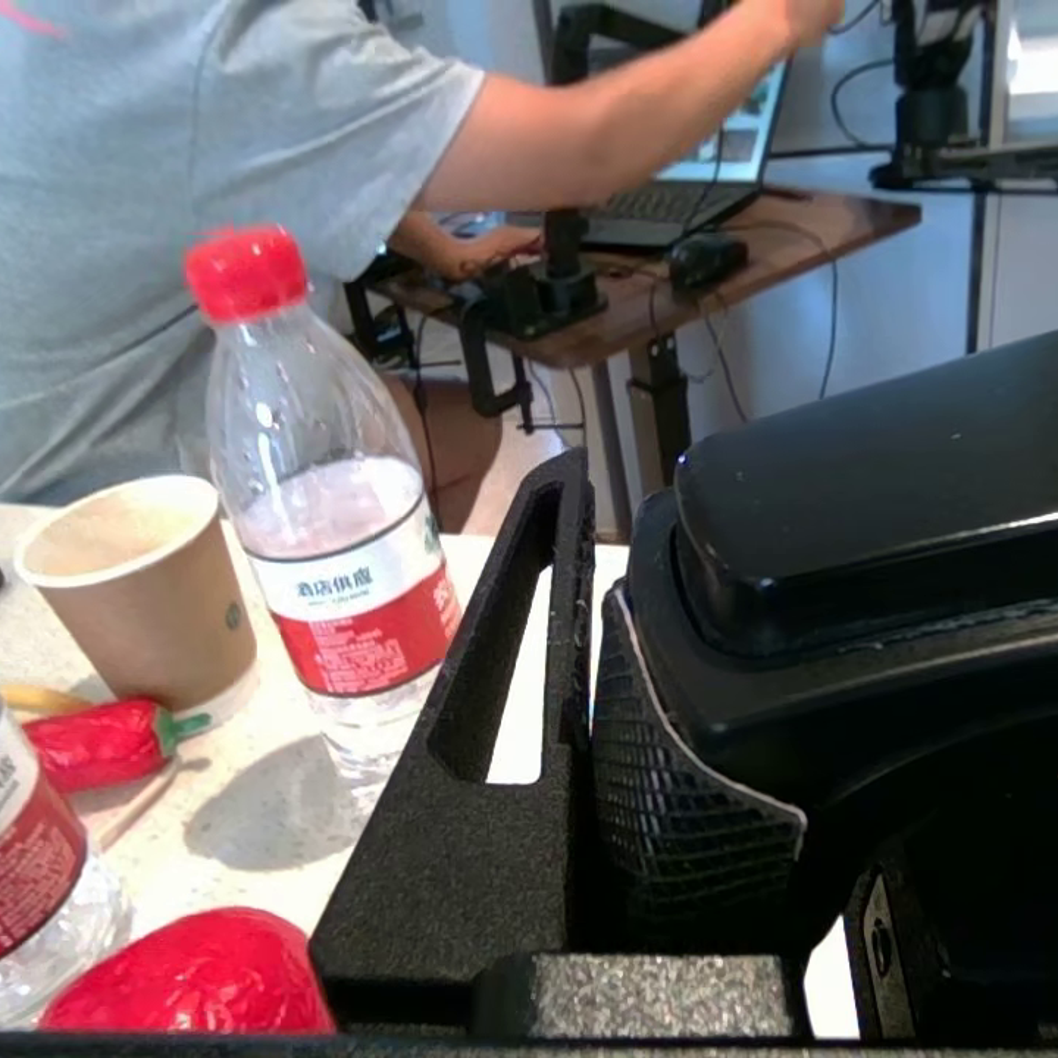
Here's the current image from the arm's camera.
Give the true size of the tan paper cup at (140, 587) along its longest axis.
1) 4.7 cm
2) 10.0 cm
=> 2
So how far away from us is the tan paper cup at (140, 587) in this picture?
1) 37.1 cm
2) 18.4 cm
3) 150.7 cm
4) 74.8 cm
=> 1
